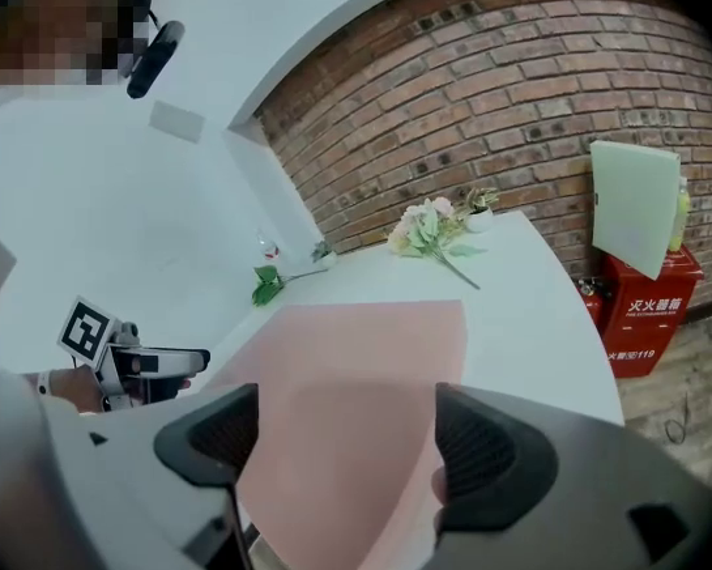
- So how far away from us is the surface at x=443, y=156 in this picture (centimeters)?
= 53.7
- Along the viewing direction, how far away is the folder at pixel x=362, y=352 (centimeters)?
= 18.9
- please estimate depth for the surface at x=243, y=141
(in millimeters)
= 635
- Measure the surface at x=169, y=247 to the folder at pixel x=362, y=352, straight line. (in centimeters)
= 73.8
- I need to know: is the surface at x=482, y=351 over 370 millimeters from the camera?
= no
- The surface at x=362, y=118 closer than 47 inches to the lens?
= yes
